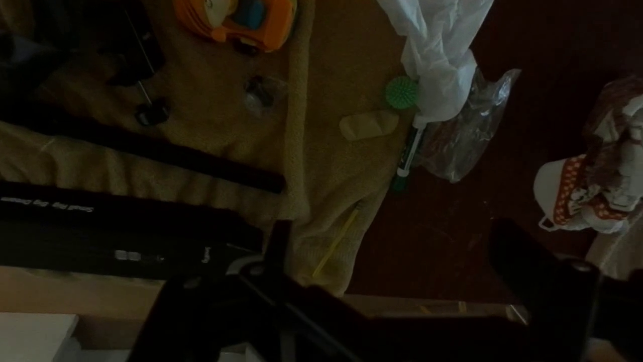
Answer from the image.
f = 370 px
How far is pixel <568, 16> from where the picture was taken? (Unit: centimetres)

Approximately 43.8 centimetres

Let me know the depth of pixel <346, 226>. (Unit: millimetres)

Approximately 567 millimetres

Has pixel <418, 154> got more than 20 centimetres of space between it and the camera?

Yes

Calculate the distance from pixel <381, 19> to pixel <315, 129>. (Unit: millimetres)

Approximately 151 millimetres

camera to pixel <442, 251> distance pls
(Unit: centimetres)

Approximately 63.1 centimetres

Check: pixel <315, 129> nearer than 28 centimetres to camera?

No

